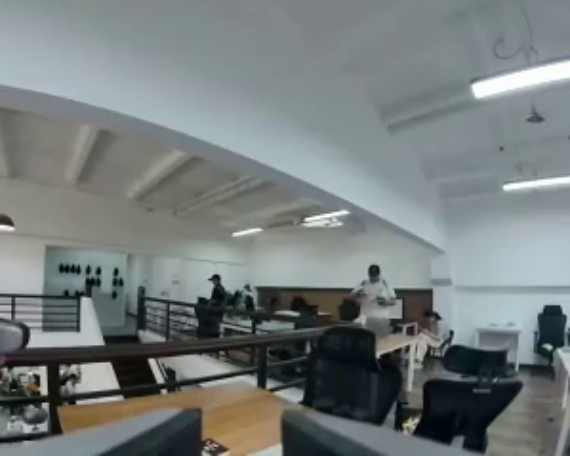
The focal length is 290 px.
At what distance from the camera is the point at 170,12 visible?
158.4 centimetres

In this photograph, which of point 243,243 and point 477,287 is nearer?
point 477,287

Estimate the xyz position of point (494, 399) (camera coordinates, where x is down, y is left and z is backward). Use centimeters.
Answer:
(81.1, -109.9, -116.5)

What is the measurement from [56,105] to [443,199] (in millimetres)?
6382

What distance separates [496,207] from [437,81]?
10.901ft

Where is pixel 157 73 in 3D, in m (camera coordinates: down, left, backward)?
(-0.902, 0.689, -1.463)

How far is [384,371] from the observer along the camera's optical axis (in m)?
1.152

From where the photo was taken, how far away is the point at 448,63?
282.7 centimetres

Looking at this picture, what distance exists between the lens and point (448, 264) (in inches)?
218.71

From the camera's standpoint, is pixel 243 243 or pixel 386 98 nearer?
pixel 386 98

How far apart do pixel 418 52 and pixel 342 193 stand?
1730 millimetres

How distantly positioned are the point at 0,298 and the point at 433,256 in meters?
8.966

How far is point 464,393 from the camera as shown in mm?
1208

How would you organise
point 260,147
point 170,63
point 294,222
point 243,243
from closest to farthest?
1. point 170,63
2. point 260,147
3. point 294,222
4. point 243,243

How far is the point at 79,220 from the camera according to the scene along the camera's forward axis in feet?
18.211

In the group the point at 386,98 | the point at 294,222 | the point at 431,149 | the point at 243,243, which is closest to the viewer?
the point at 386,98

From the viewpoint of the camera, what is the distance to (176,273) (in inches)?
257.98

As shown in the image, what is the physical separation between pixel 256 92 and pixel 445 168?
433.0 centimetres

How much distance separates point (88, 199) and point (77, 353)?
612.6cm

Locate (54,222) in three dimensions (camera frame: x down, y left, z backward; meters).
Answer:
(-0.283, 5.020, -5.139)

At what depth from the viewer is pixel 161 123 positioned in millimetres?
1441

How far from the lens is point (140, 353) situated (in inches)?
47.91

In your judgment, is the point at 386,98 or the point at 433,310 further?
the point at 433,310
